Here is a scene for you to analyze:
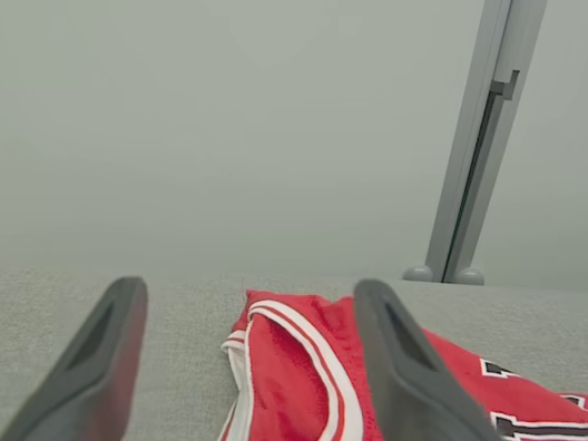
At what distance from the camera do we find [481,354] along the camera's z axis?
342mm

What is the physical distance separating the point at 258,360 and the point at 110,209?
487 millimetres

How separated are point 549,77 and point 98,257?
60.2cm

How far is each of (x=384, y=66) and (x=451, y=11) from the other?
0.297ft

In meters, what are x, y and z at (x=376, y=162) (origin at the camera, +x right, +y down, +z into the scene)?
(0.103, -0.071, 0.688)

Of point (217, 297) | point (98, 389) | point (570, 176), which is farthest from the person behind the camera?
point (570, 176)

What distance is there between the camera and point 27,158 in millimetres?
665

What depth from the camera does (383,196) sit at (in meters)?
0.705

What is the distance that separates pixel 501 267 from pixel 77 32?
24.04 inches

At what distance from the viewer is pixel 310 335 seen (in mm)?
285

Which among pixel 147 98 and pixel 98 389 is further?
pixel 147 98

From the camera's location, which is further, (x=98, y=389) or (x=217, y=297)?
(x=217, y=297)

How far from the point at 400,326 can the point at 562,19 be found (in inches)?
25.96

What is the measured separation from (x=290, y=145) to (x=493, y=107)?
0.251 m

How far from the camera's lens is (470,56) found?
0.648m

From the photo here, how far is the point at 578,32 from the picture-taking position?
2.100 ft

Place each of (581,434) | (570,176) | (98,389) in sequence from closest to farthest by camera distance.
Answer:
(98,389)
(581,434)
(570,176)

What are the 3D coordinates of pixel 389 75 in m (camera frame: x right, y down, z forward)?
(0.110, -0.167, 0.649)

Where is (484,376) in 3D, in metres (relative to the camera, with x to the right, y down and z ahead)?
(0.093, 0.077, 0.265)

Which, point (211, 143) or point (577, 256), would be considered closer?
point (211, 143)

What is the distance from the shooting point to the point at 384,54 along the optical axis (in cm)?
64.0

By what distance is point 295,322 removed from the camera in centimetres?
29.3

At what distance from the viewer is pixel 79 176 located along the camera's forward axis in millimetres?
677
